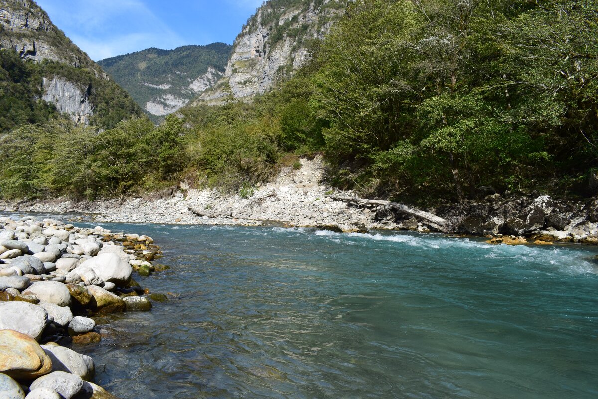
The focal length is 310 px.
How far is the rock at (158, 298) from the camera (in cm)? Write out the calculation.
Endpoints: (149, 296), (168, 298)
Actual size: about 35.9 cm
Size in the image = sqrt((168 - 149)^2 + (298 - 296)^2) = 19 px
Distance from the camera = focal length * actual size / size in the image = 310 * 35.9 / 19 = 585.7 cm
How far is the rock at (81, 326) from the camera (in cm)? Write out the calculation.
Endpoints: (67, 327), (95, 322)
Actual size: about 37.7 cm
Size in the image = sqrt((95 - 67)^2 + (327 - 322)^2) = 28 px
Distance from the camera = focal length * actual size / size in the image = 310 * 37.7 / 28 = 417.4 cm
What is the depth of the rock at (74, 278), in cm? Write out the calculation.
Endpoints: (65, 279), (81, 279)
Actual size: about 28.7 cm
Size in the image = 81 - 65 = 16 px
Distance from the camera = focal length * actual size / size in the image = 310 * 28.7 / 16 = 556.1 cm
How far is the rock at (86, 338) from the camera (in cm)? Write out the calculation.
Endpoints: (71, 340), (101, 336)
Actual size: about 39.2 cm
Size in the image = sqrt((101 - 71)^2 + (340 - 336)^2) = 30 px
Distance from the camera = focal length * actual size / size in the image = 310 * 39.2 / 30 = 405.1 cm
